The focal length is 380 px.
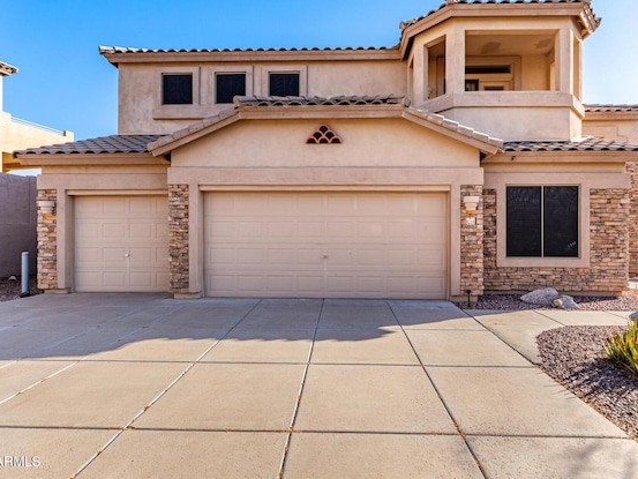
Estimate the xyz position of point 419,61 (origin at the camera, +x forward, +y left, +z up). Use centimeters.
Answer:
(1112, -294, 520)

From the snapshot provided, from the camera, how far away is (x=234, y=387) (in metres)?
4.26

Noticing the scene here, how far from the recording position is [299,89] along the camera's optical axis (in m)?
12.6

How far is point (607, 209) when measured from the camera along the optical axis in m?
8.99

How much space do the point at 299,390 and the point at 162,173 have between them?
295 inches

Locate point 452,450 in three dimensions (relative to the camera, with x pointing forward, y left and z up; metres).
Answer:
(3.08, -1.08, -1.70)

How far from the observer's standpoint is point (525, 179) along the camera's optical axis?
9106 millimetres

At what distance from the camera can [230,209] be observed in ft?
30.5

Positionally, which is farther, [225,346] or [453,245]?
[453,245]

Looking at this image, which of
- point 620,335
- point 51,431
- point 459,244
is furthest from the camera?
point 459,244

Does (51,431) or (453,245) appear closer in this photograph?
(51,431)

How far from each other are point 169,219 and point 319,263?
3.72 metres

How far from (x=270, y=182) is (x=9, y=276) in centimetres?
1001

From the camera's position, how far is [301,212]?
919 centimetres

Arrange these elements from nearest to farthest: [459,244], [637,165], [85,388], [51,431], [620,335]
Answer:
[51,431]
[85,388]
[620,335]
[459,244]
[637,165]

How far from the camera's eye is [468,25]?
33.5 feet

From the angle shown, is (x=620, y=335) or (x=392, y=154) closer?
(x=620, y=335)

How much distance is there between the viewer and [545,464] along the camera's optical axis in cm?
291

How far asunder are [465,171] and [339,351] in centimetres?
542

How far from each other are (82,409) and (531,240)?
9316 mm

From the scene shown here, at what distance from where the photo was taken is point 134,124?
1283 cm

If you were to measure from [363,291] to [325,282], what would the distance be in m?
0.93

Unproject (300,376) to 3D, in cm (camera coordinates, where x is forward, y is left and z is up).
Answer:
(454, 22, -162)
